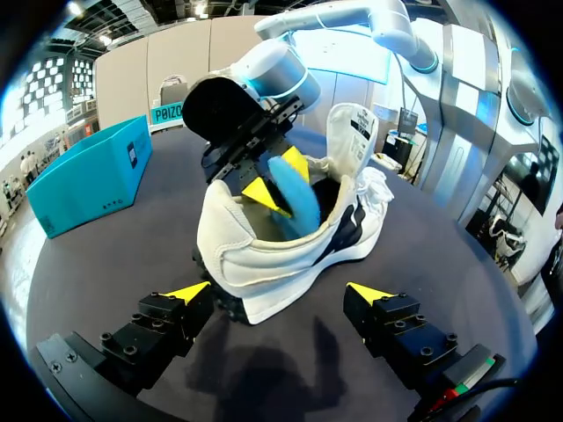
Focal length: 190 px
the spot at x=307, y=131 z distance from camera - 70.7 cm.
distance from the spot at x=216, y=304 to the spot at x=330, y=95 - 266.1 cm.
the spot at x=216, y=304 observed depth - 16.5 cm.
viewer distance to the spot at x=228, y=62 - 148.2 cm.
the spot at x=356, y=310 distance from viewpoint - 8.5 cm.
the spot at x=384, y=108 / the spot at x=307, y=131 distance - 247.7 cm.
